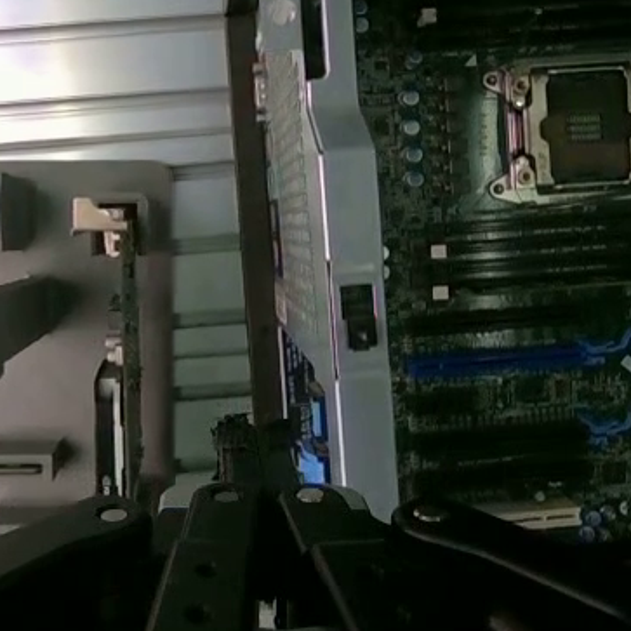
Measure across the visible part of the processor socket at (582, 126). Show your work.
Actual size ≈ 7.2 cm
Edges: (579, 57), (586, 197)
Size in pixels = √((586 - 579)² + (197 - 57)²) = 140 px
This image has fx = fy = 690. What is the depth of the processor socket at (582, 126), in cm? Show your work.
Distance from the camera = focal length × actual size / size in pixels = 690 × 7.2 / 140 = 35.5 cm
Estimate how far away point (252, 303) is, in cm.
35.5
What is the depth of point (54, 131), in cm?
36.8
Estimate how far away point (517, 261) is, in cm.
35.0
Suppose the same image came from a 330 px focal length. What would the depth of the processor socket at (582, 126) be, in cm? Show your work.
Distance from the camera = focal length × actual size / size in pixels = 330 × 7.2 / 140 = 17.0 cm
